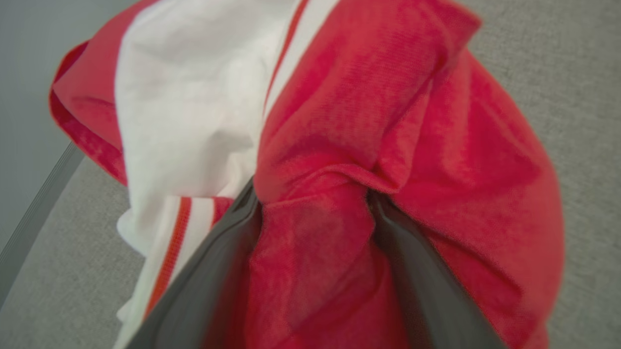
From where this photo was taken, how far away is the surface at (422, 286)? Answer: Roughly 65 mm.
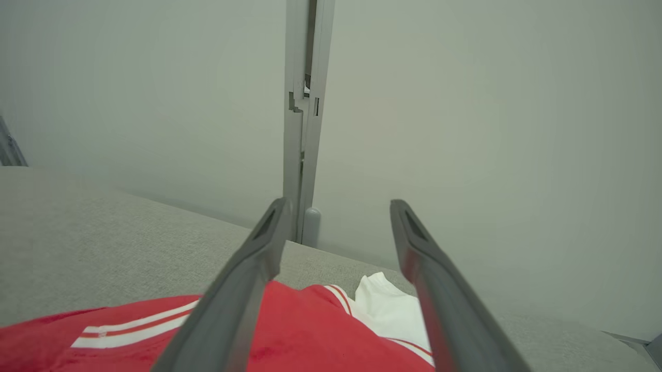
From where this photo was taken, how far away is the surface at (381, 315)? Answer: Roughly 266 mm.
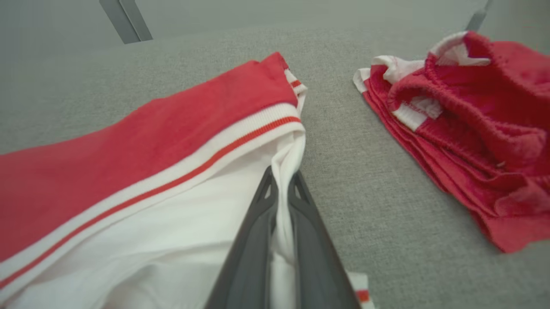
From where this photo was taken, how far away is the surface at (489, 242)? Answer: Roughly 106 mm.
